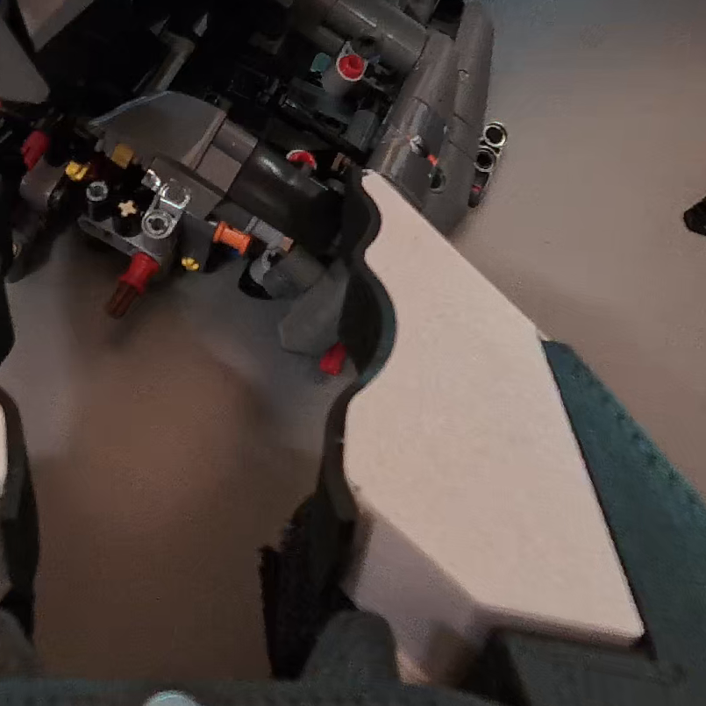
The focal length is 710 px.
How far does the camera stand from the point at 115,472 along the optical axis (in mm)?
156

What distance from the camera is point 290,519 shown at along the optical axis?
0.166 meters

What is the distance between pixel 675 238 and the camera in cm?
22.6

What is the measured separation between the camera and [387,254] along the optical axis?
110 mm
